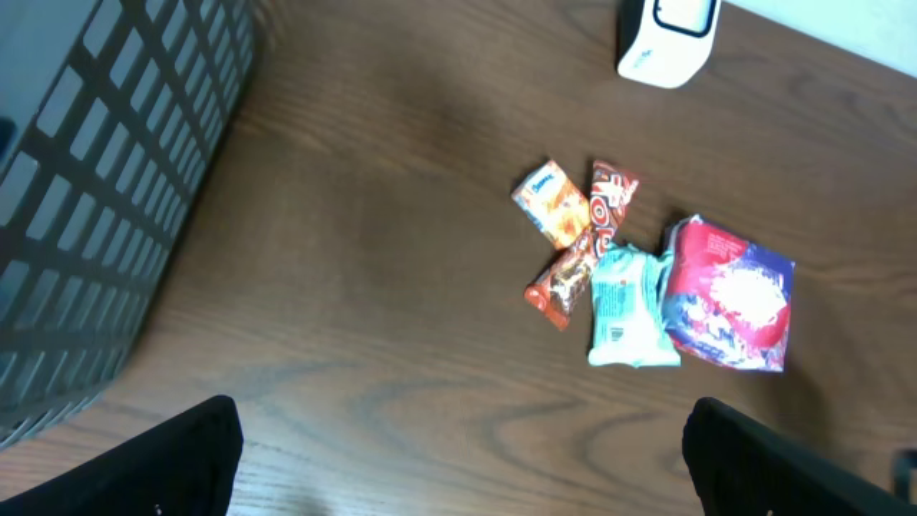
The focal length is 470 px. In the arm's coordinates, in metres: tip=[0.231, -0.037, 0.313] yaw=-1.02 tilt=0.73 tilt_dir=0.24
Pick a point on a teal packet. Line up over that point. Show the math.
Teal packet: at (632, 341)
Spot straight below the gripper: (358, 379)
Gap right in the picture ≈ 0.246 m
Gap up in the picture ≈ 0.036 m
Picture right, in the arm's axes = (cos(yaw), sin(yaw)) = (cos(-1.02), sin(-1.02)) = (0.523, -0.852)
Picture up, in the arm's axes = (-sin(yaw), cos(yaw)) = (0.852, 0.523)
Move = gap right × picture right + gap up × picture up = 0.246 × (0.523, -0.852) + 0.036 × (0.852, 0.523) = (0.159, -0.191) m
New position = tip + move = (0.231, -0.037) + (0.159, -0.191) = (0.390, -0.228) m
Length of the move = √(0.159² + (-0.191)²) = 0.249 m
Lined up already (within 0.02 m)? 0.249 ≥ 0.02, so no
